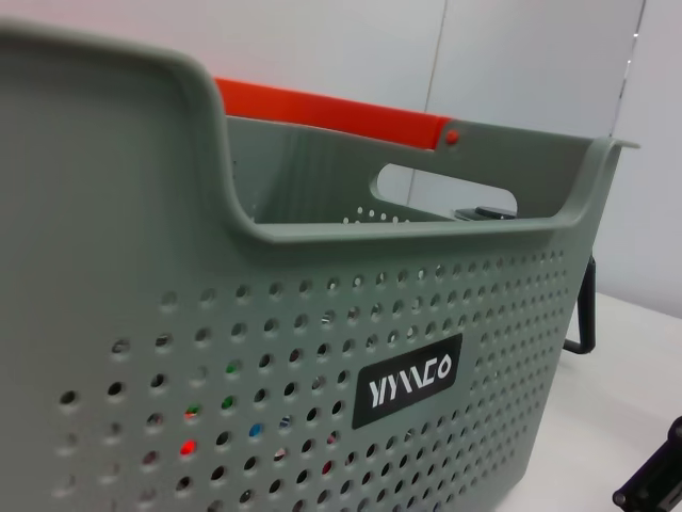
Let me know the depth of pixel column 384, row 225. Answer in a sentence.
The camera is separated from pixel column 384, row 225 by 0.19 m.
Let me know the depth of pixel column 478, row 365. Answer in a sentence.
The camera is separated from pixel column 478, row 365 by 0.26 m.
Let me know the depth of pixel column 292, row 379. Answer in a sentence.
The camera is separated from pixel column 292, row 379 by 0.18 m.
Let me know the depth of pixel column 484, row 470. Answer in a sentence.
The camera is separated from pixel column 484, row 470 by 0.30 m.
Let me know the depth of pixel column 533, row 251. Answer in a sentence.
The camera is separated from pixel column 533, row 251 by 0.27 m.
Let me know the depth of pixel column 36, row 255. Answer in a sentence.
The camera is separated from pixel column 36, row 255 by 0.12 m.
